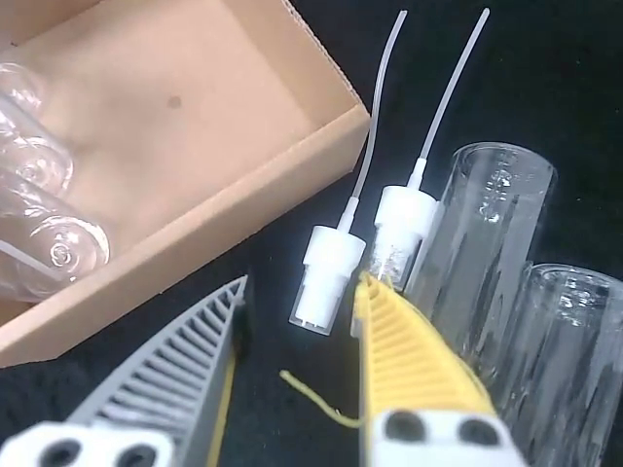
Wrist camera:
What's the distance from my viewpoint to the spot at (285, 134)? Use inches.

8.9 inches

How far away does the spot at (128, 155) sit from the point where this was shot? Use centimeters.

22.9 centimeters

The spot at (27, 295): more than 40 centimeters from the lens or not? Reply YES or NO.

NO

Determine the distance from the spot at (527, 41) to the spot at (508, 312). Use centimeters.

14.8 centimeters

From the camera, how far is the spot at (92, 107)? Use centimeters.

23.8 centimeters

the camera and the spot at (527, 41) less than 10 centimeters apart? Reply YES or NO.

NO

